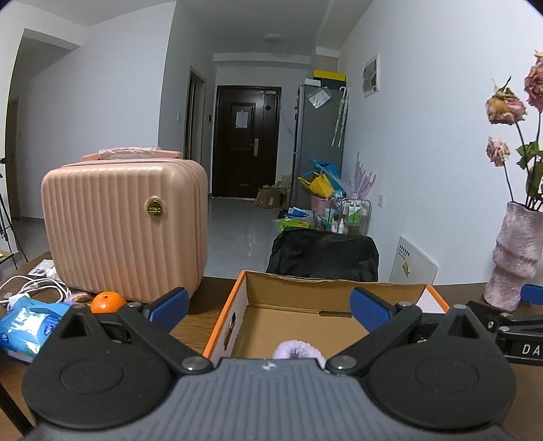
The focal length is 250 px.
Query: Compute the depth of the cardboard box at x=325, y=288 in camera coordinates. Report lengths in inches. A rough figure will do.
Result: 16 in
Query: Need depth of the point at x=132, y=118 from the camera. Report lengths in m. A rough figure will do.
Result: 2.21 m
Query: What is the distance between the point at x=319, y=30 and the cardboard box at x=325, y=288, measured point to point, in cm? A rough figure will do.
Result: 343 cm
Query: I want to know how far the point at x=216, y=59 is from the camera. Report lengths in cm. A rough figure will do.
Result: 371 cm
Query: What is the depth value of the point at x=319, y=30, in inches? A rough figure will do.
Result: 99 in
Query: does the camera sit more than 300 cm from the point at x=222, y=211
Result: Yes
